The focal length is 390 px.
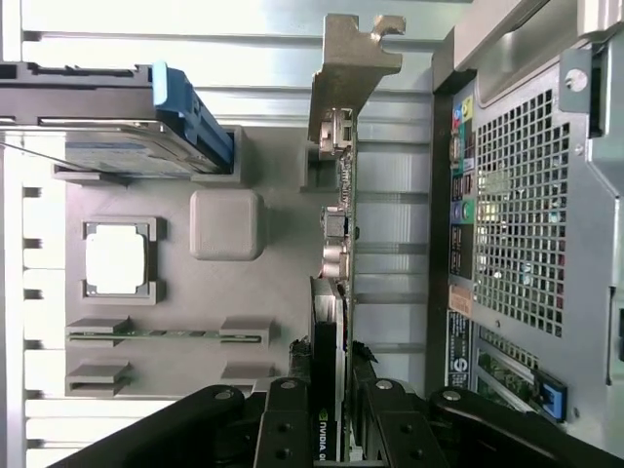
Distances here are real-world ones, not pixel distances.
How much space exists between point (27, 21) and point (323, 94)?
0.305 m

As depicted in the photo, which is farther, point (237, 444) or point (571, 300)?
point (571, 300)

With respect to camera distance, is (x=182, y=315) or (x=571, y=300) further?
(x=182, y=315)

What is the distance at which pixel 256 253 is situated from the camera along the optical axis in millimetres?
158

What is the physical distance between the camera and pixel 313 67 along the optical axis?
0.298m

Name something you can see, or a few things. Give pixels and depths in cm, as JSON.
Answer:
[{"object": "tan bracket", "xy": [352, 58], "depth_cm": 10.7}]

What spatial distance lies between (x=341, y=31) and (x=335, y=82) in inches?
0.59

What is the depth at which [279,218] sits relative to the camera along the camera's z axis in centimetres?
29.5

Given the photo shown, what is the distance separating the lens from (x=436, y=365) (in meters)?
0.291

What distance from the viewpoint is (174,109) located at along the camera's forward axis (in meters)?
0.140

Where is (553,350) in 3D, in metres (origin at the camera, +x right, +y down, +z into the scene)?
(0.106, 0.049, 0.167)

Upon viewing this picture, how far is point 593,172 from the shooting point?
145 millimetres

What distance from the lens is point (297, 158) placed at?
0.294 m

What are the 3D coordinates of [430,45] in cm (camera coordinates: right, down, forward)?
(9.3, -15.1, 29.8)

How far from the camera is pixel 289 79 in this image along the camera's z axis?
29.8 cm

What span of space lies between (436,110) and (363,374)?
0.226 metres

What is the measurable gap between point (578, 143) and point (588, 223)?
3.3 centimetres

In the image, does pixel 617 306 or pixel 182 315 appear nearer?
pixel 617 306
